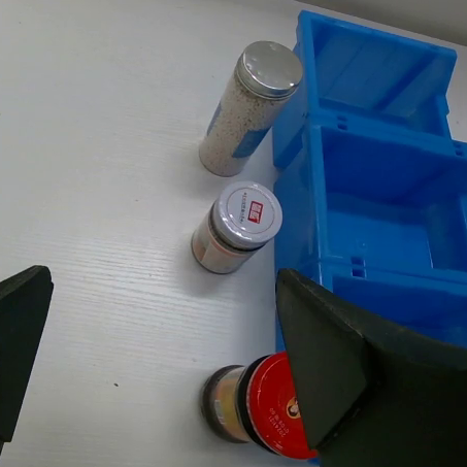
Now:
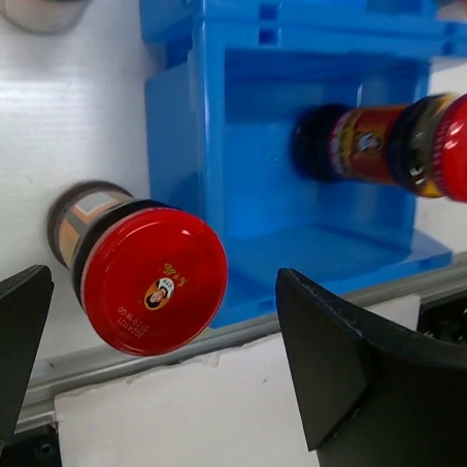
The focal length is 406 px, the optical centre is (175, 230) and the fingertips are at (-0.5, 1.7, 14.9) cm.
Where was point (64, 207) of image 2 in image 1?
[217, 378]
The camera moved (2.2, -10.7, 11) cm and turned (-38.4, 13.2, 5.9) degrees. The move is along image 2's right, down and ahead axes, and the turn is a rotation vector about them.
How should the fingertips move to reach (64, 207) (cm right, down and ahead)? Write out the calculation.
Same point in image 1: (217, 378)
Lens distortion: small
With the camera's turn undone = (217, 378) rotated by (38.4, -13.2, -5.9) degrees = (120, 94)
Parallax in y = 94 − 207 = -113 px
Pixels from centre = 94 − 230 = -136 px
Depth = (focal length × move down − pixels from centre × move ahead) ÷ parallax = (406 × (-10.7) − (-136) × 11) ÷ (-113) = (-4344.2 − (-1496)) ÷ (-113) = -2848.2 ÷ (-113) = 25.2 cm
Right of the camera = (x − centre x) × depth ÷ focal length = (64 − 175) × 25.2 ÷ 406 = -6.9 cm
Down from the camera = (y − centre y) × depth ÷ focal length = (207 − 230) × 25.2 ÷ 406 = -1.4 cm
Offset = (right, down, depth) − fingertips = (-6.9, -1.4, 25.2) − (-0.5, 1.7, 14.9) = (-6.4, -3.1, 10.3) cm
Would the fingertips close on that exact spot? no
